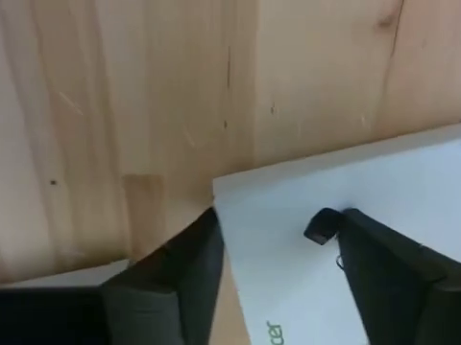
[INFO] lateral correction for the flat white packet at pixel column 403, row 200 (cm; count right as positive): 4
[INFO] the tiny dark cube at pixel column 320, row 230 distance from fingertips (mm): 13
